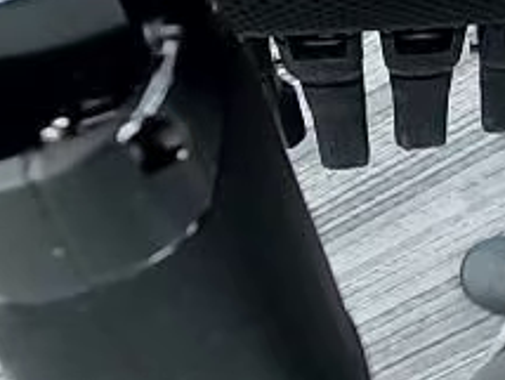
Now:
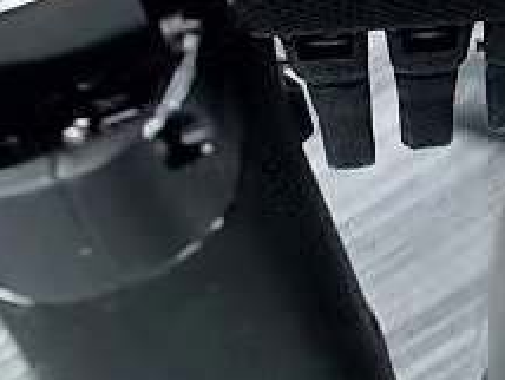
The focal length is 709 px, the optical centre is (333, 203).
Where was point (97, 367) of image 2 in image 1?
on the gripper
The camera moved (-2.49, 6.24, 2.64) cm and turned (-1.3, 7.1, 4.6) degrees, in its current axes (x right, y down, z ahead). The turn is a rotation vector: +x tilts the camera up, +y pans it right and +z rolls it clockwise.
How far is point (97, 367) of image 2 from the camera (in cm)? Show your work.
In image 1: it moves with the camera, so can't triangulate
Estimated depth: about 6.5 cm
